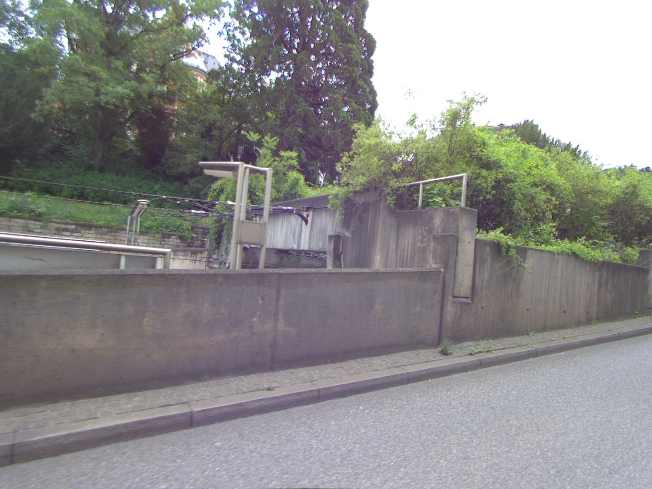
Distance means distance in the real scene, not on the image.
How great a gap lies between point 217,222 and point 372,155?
8550 mm

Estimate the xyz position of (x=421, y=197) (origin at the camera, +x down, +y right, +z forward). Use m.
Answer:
(-0.77, 1.63, 6.94)

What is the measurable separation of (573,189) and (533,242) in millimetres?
2303

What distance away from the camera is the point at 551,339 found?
6359 millimetres

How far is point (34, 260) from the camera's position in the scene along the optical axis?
3.35 meters

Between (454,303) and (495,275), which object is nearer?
(454,303)

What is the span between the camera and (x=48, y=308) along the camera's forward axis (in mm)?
3150

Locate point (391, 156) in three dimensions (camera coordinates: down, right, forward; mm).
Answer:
(-1578, 1225, 7555)

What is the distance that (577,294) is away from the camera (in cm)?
758

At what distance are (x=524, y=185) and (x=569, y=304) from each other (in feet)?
7.57

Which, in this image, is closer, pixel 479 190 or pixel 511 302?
pixel 511 302

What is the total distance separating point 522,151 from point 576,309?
304cm

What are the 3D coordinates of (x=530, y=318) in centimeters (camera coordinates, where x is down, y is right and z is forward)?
(119, 339, 676)

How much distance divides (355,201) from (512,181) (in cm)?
288

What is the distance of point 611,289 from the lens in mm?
8378

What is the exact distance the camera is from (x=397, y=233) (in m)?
6.77

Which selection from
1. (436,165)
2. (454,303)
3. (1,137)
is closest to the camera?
(454,303)

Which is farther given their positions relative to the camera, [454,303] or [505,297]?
[505,297]

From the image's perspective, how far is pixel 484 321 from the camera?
6133mm

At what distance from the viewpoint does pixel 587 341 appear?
6.75m

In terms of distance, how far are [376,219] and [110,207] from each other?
20.1 metres

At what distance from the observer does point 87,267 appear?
357 centimetres

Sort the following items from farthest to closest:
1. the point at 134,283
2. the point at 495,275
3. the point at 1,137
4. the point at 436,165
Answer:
the point at 1,137 > the point at 436,165 > the point at 495,275 > the point at 134,283
